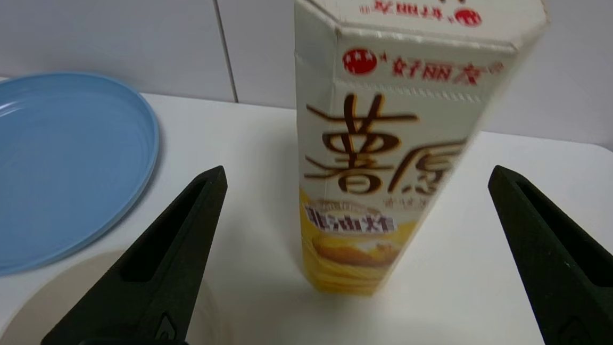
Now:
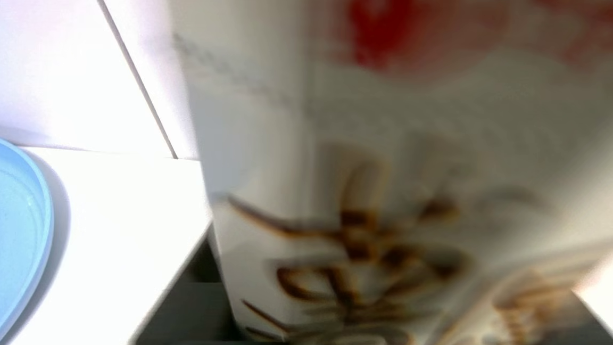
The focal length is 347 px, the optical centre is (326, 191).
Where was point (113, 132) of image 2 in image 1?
[192, 80]
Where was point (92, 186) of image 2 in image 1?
[175, 120]
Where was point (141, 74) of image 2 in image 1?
[223, 31]
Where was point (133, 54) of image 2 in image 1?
[220, 15]
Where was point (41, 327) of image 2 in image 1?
[149, 209]
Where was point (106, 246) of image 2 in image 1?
[189, 161]
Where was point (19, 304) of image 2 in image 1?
[138, 189]
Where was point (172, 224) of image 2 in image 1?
[236, 148]
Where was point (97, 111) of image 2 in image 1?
[183, 61]
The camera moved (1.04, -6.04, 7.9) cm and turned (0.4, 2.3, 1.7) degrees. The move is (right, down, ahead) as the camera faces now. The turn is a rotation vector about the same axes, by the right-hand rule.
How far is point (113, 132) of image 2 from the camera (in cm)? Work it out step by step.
Same point in image 1: (192, 80)
Lens distortion: small
Without the rotation = (192, 80) rotated by (-0.4, -2.3, -1.7) degrees = (173, 85)
Parallax in x = 173 - 113 = 60 px
Pixels from centre = 173 - 326 = -153 px
Depth = (focal length * move right - pixels from centre * move ahead) / parallax = (347 * 1.04 - (-153) * 7.9) / 60 = (360.88 - (-1208.7)) / 60 = 1569.58 / 60 = 26.2 cm
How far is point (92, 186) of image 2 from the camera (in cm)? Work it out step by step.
Same point in image 1: (175, 120)
Lens distortion: small
Without the rotation = (175, 120) rotated by (-0.4, -2.3, -1.7) degrees = (156, 126)
Parallax in x = 156 - 92 = 64 px
Pixels from centre = 156 - 326 = -170 px
Depth = (focal length * move right - pixels from centre * move ahead) / parallax = (347 * 1.04 - (-170) * 7.9) / 64 = (360.88 - (-1343)) / 64 = 1703.88 / 64 = 26.6 cm
